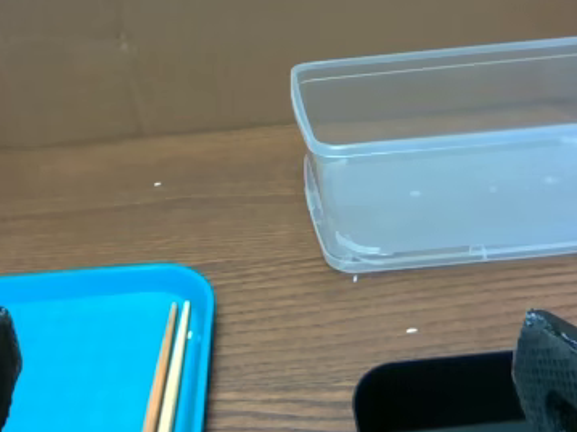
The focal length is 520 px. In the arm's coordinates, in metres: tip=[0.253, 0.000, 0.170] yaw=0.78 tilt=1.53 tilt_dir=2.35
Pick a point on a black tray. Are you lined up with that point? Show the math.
Black tray: pixel (429, 402)
Going straight down, the gripper lands: below the image
Gap right in the image: about 0.067 m
Gap up in the image: about 0.106 m
Image right, in the arm's axes = (cos(yaw), sin(yaw)) = (cos(0.78), sin(0.78)) = (0.711, 0.703)
Image up, in the arm's axes = (-sin(yaw), cos(yaw)) = (-0.703, 0.711)
Move = gap right * image right + gap up * image up = 0.067 * (0.711, 0.703) + 0.106 * (-0.703, 0.711) = (-0.027, 0.122) m
New position = tip + move = (0.253, 0.000) + (-0.027, 0.122) = (0.226, 0.122) m
Length of the move = sqrt((-0.027)^2 + 0.122^2) = 0.125 m
Lined up (within 0.02 m)? 0.125 >= 0.02, so no
